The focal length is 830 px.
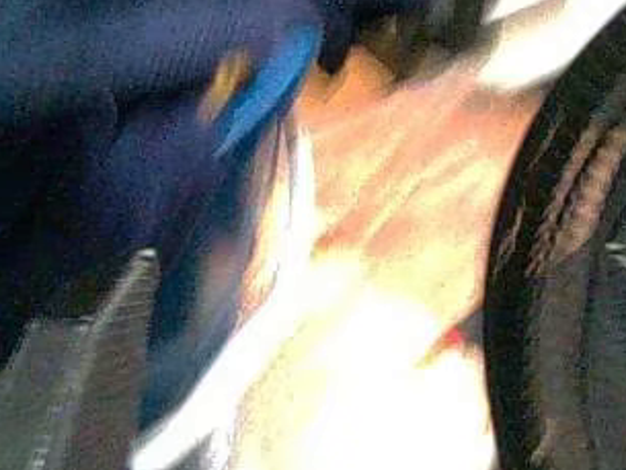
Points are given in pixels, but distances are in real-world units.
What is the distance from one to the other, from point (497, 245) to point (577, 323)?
41 mm

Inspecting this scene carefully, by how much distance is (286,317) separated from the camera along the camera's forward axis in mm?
384

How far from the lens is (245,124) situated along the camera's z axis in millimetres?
224

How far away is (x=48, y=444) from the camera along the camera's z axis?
0.250 ft

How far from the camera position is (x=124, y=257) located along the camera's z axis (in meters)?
0.107

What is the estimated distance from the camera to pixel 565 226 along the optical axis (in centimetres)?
31.2

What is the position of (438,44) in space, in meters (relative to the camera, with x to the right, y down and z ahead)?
(0.172, -0.265, 1.137)

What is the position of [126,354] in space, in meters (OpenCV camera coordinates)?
(-0.022, 0.014, 0.100)

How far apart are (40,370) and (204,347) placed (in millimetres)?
246

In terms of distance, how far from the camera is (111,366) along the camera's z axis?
0.093 m

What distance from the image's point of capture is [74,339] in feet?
0.290

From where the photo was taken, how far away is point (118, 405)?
0.094 m

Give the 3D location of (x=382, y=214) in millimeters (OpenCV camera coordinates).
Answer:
(76, -24, 918)

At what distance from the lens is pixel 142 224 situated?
0.663ft
